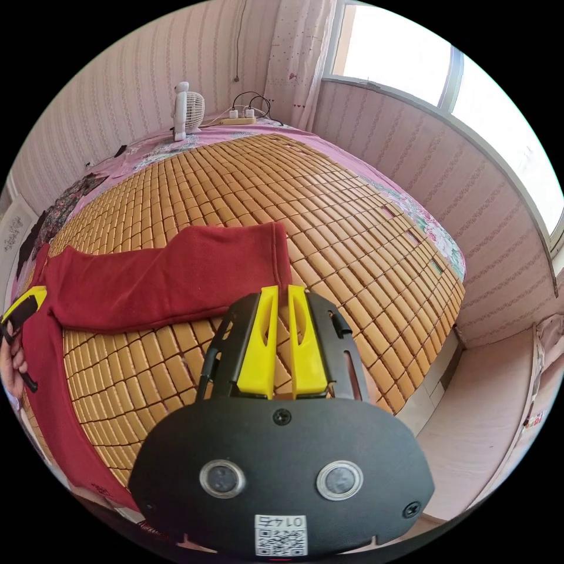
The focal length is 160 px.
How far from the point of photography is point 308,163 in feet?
1.324

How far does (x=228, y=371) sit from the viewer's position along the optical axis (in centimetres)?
6.3

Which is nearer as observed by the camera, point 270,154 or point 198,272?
point 198,272

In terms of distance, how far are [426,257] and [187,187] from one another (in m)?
0.573

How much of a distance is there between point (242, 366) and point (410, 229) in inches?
17.46

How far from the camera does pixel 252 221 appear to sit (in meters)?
0.267

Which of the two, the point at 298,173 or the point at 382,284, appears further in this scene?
the point at 298,173

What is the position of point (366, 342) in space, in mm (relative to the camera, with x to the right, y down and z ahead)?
(108, 70, 187)

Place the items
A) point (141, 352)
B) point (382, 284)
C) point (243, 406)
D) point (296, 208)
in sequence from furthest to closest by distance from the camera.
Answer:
point (296, 208) → point (382, 284) → point (141, 352) → point (243, 406)

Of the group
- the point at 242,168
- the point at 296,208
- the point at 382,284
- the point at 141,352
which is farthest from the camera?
the point at 242,168

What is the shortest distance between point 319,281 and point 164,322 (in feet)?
0.696

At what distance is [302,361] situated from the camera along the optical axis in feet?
0.221

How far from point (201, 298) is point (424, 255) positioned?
1.388 feet

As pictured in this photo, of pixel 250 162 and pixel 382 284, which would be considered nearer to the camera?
pixel 382 284

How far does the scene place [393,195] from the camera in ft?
1.226

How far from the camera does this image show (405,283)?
0.772 feet

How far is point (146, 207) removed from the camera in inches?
11.41

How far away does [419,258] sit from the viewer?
0.880 ft

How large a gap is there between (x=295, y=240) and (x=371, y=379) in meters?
0.220

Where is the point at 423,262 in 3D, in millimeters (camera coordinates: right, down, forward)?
(290, -51, 264)

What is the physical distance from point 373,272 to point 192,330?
0.885 feet

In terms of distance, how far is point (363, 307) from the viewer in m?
0.211

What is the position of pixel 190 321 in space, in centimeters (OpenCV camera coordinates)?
(-11.4, 4.2, 18.4)
